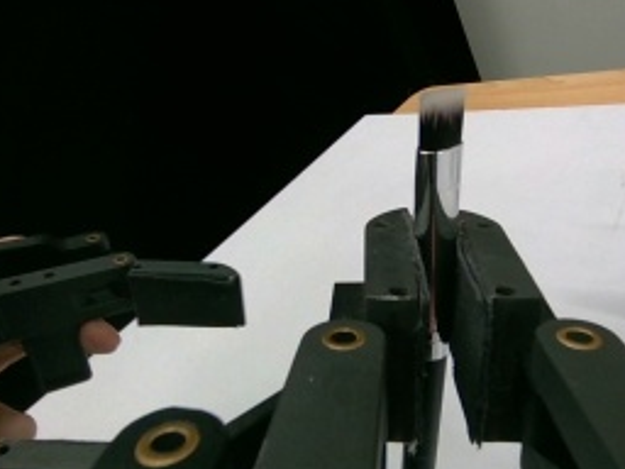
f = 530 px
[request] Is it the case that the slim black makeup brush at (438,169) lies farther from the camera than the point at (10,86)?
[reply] no
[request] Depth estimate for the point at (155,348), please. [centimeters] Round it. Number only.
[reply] 46
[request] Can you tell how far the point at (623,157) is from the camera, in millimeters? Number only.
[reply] 334
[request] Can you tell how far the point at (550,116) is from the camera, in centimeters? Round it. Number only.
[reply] 43
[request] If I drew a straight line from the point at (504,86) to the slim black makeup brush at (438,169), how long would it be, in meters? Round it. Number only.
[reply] 0.53
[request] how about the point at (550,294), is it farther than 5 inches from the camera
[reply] yes
